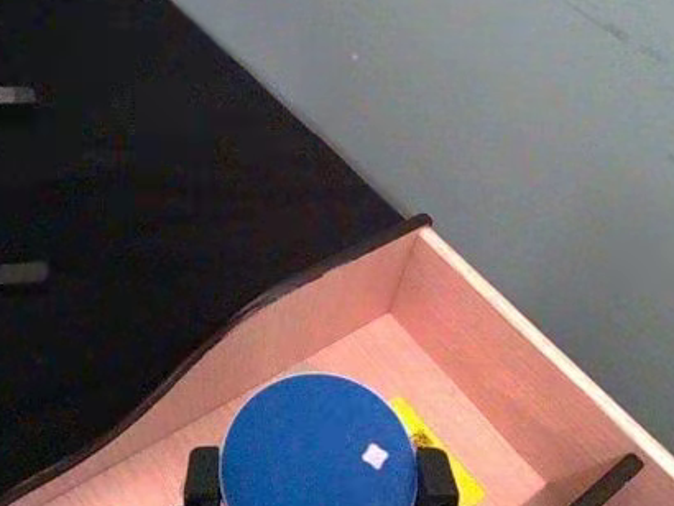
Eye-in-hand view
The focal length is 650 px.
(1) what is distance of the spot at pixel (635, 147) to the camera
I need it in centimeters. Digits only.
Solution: 30
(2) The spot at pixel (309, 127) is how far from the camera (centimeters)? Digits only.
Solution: 51
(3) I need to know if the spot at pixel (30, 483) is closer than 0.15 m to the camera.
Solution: no
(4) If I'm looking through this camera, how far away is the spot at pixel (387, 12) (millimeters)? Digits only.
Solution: 392
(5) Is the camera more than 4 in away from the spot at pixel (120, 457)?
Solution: yes
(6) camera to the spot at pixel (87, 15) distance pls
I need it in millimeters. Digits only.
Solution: 561
